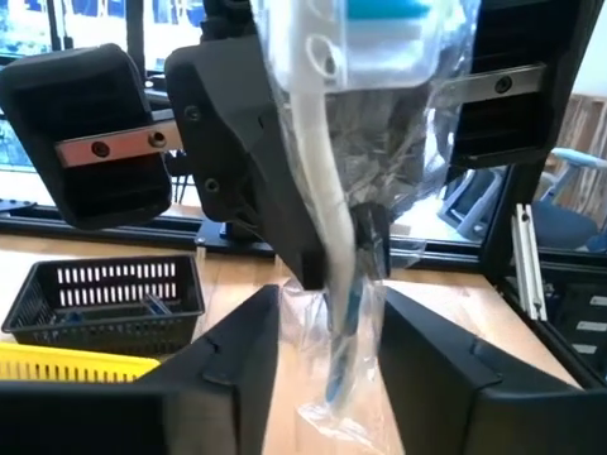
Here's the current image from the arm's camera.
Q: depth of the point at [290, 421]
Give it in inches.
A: Somewhere near 12.6 inches.
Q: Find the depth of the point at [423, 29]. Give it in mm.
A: Approximately 78 millimetres.
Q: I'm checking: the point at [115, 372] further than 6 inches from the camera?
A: yes
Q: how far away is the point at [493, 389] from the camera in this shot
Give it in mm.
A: Approximately 57 millimetres.
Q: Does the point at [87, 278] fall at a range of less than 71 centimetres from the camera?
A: yes
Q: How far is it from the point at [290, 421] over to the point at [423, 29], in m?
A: About 0.311 metres.
